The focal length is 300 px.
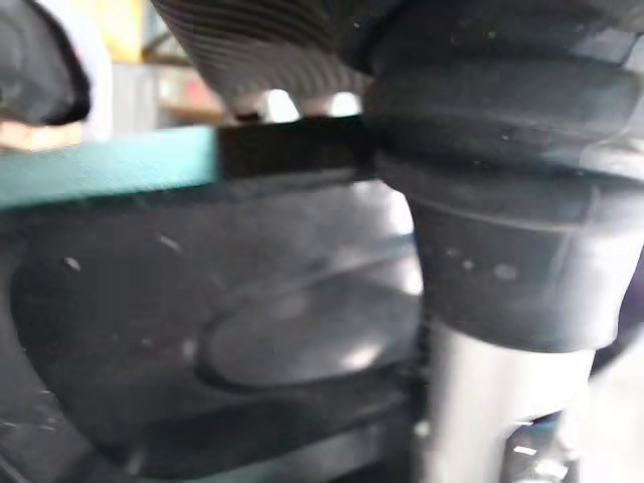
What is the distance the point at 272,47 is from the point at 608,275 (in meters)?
0.14

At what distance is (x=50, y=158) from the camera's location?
10.1 centimetres

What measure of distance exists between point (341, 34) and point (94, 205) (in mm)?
94

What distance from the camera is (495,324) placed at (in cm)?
9.0

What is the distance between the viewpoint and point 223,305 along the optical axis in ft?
0.44

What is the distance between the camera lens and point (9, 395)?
120 mm

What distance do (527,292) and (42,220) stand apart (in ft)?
0.48

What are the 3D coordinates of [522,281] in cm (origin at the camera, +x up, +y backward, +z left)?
(-0.8, -7.7, -4.8)

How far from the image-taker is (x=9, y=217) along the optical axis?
9.7 centimetres

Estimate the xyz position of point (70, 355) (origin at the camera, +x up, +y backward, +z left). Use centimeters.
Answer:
(-4.4, -12.4, 10.7)

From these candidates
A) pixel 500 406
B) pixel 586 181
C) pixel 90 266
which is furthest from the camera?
pixel 90 266

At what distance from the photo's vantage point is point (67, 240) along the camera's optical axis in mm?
105

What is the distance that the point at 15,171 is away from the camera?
0.10m

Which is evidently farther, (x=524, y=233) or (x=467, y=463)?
(x=467, y=463)

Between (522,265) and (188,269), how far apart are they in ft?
0.38

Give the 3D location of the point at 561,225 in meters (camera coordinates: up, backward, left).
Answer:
(0.005, -0.063, -0.048)

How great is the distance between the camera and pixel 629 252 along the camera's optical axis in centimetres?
6.8

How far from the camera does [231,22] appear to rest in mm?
125

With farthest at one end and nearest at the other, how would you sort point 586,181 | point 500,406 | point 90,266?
point 90,266, point 500,406, point 586,181

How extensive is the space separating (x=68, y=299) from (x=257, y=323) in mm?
72

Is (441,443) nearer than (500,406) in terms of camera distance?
No

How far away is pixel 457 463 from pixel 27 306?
177 millimetres

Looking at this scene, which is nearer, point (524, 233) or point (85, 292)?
point (524, 233)
